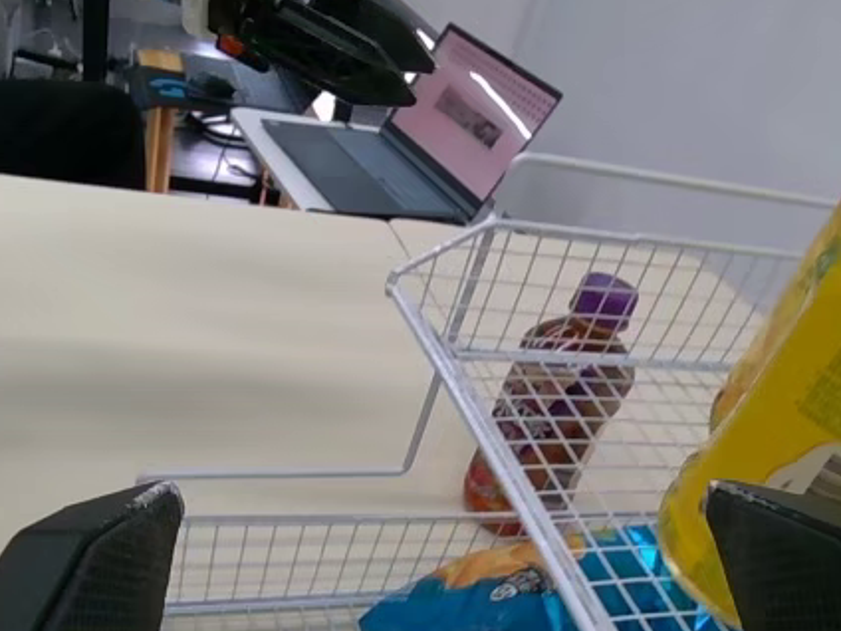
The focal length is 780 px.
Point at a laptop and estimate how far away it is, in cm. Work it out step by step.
Location: (439, 153)
Opposite edges: (323, 194), (540, 82)
Apparent size = √((540 - 323)² + (194 - 82)²) = 244 px
True size ≈ 35.7 cm
Depth = focal length · true size / apparent size = 780 · 35.7 / 244 = 114.1 cm
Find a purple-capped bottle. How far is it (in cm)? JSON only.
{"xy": [554, 409], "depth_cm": 38.1}
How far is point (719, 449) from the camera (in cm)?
20.2
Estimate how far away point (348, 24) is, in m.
0.36
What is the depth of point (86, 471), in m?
0.39
